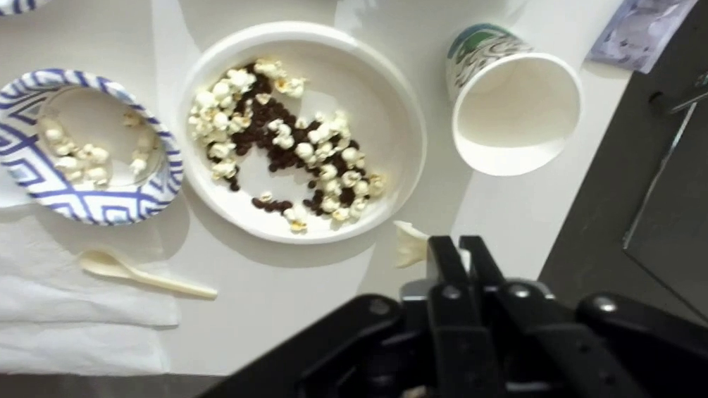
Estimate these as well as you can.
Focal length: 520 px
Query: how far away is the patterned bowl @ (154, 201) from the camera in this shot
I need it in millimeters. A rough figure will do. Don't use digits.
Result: four hundred seventy-four millimetres
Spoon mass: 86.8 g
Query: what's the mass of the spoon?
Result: The spoon's mass is 86.8 g.
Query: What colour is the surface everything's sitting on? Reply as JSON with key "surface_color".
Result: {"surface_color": "white"}
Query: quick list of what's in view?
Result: There's a white bowl of popcorn and small dark brown pieces, a blue-and-white patterned bowl with popcorn, another patterned item at the edge, a paper cup, a cream spoon, white napkins or paper towels, a shiny packet and a black gripper.
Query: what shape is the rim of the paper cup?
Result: round
